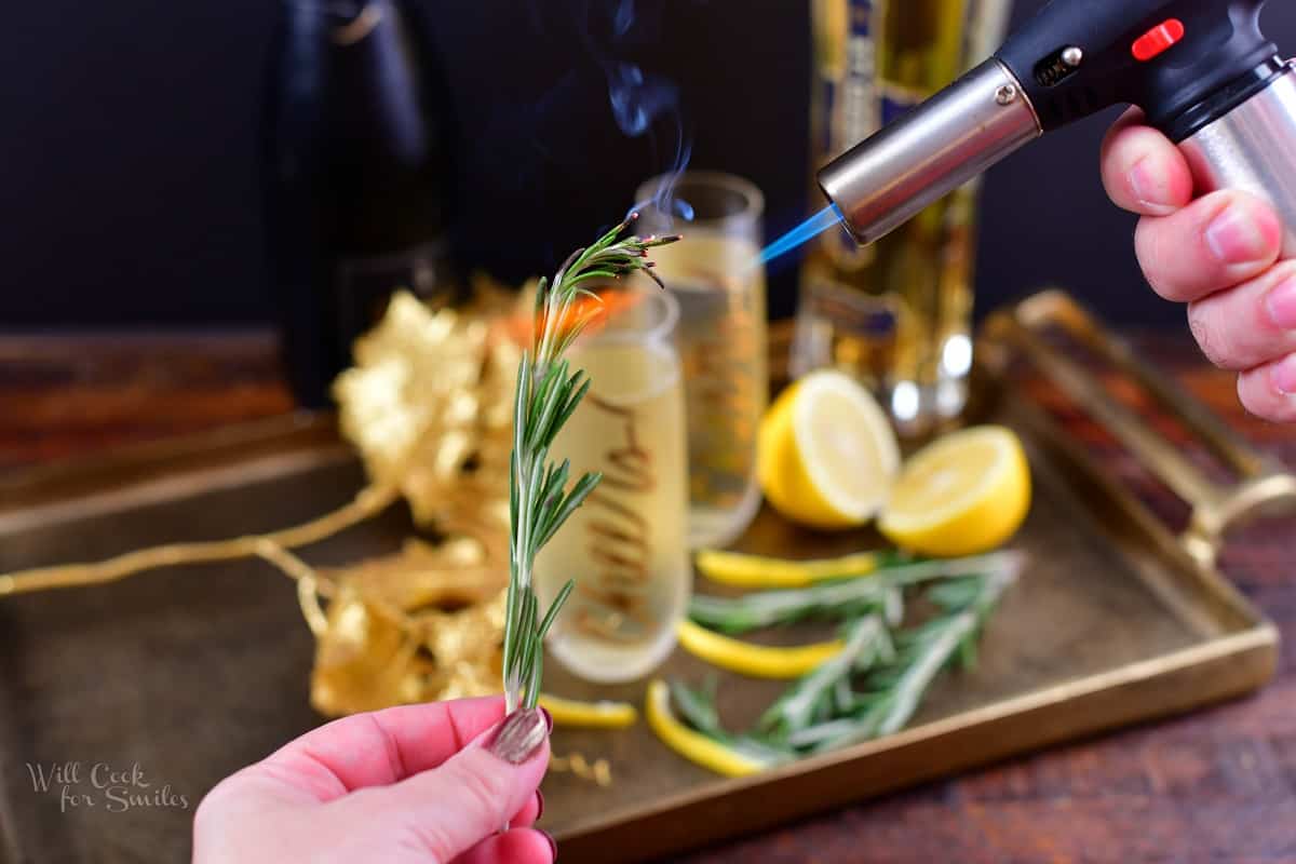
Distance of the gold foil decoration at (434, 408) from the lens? Its depth is about 74.4 cm.
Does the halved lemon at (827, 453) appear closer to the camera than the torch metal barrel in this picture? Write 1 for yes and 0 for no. 0
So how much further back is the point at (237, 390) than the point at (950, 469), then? Roughly 14.1 cm farther from the camera.
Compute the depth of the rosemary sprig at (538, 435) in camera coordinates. That's 44.8 cm.
